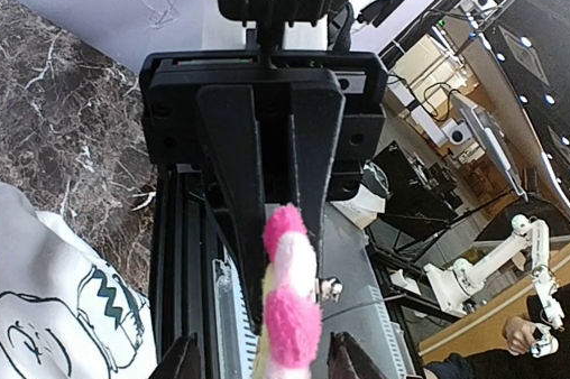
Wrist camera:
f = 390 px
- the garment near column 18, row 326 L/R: left
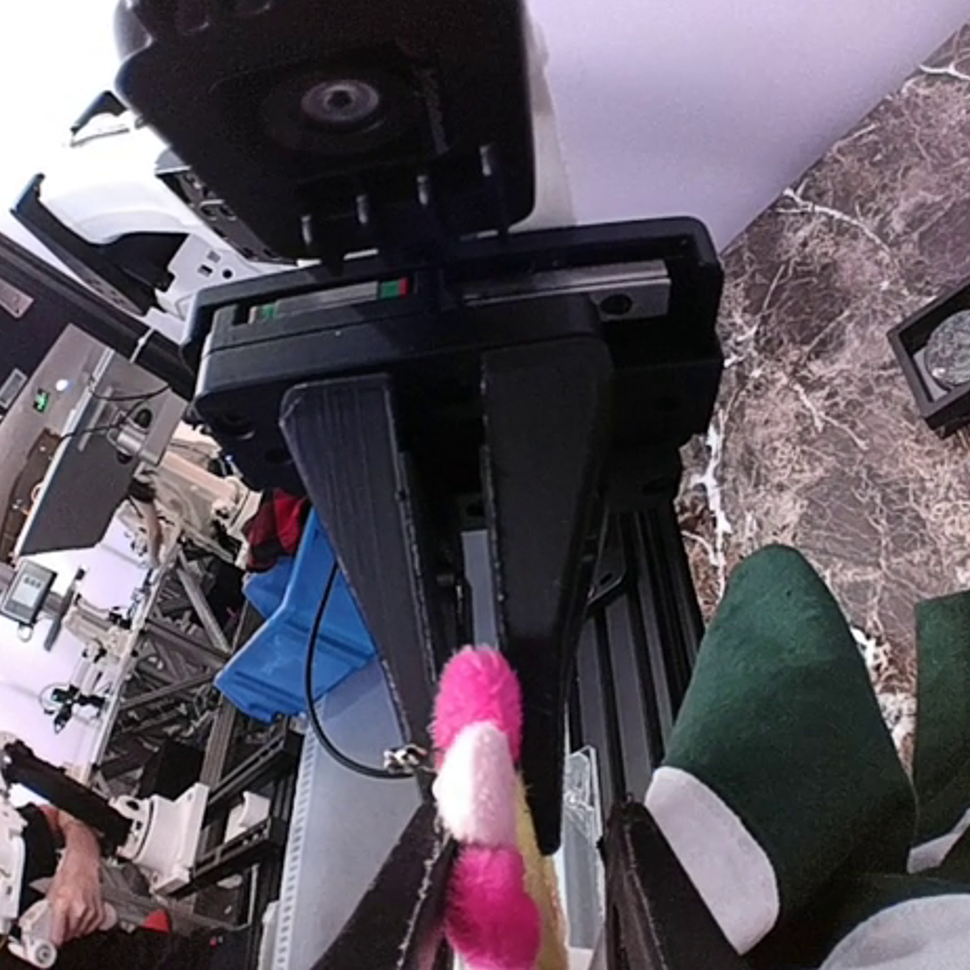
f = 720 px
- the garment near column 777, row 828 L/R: right
